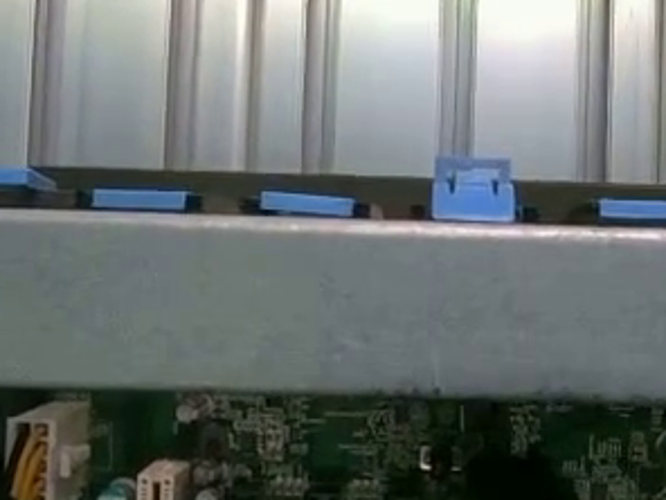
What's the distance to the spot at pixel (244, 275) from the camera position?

around 3.4 inches

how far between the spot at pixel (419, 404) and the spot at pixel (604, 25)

around 4.7 inches

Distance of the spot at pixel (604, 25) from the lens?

around 9.8 inches

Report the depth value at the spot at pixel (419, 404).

around 9.2 inches

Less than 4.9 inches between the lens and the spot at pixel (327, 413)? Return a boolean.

false

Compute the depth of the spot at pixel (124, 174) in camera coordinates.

around 9.8 inches

